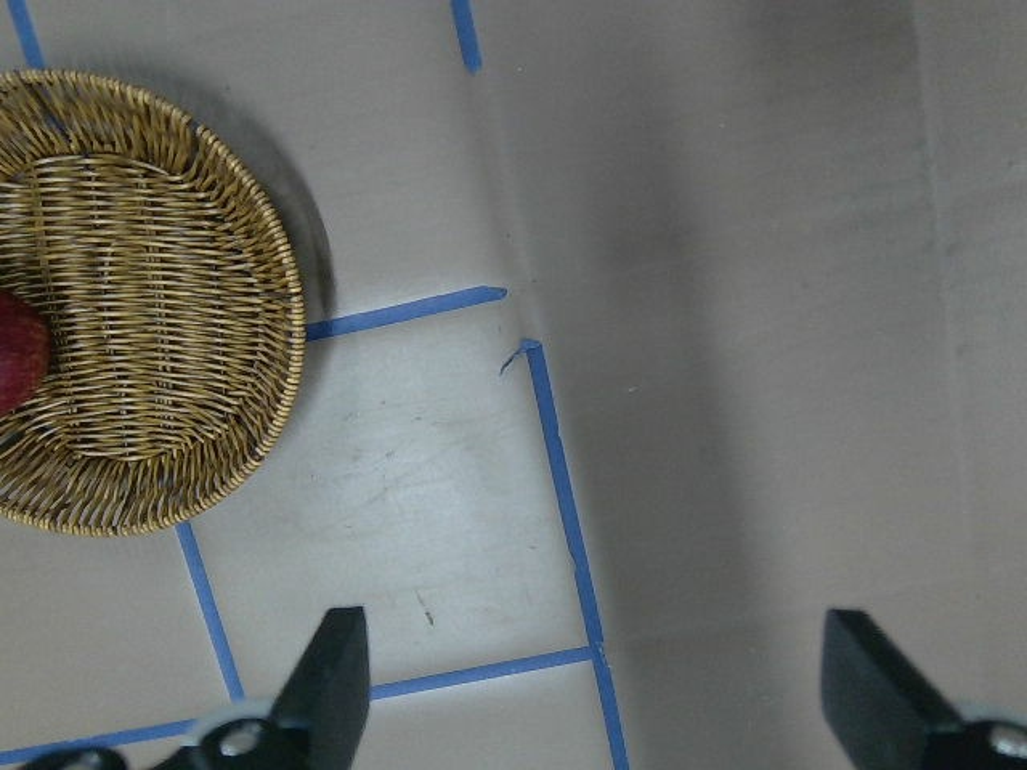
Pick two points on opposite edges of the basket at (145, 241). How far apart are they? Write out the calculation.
True span ≈ 22.8 cm
Edge pixels: (152, 95), (152, 530)
Span in the image = 530 − 95 = 435 px
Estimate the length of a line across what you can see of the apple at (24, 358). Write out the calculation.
True span ≈ 5.2 cm
Edge pixels: (24, 303), (24, 401)
Span in the image = 401 − 303 = 98 px
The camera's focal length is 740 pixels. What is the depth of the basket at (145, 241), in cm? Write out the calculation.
Depth = focal length × true span / span in the image = 740 × 22.8 / 435 = 38.8 cm
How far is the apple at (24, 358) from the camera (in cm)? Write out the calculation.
Depth = focal length × true span / span in the image = 740 × 5.2 / 98 = 39.3 cm
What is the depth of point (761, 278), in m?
0.420
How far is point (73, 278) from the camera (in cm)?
41.2
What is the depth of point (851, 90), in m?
0.401
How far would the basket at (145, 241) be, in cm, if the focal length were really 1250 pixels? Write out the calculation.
Depth = focal length × true span / span in the image = 1250 × 22.8 / 435 = 65.5 cm
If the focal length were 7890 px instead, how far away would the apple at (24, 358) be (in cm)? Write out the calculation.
Depth = focal length × true span / span in the image = 7890 × 5.2 / 98 = 418.7 cm
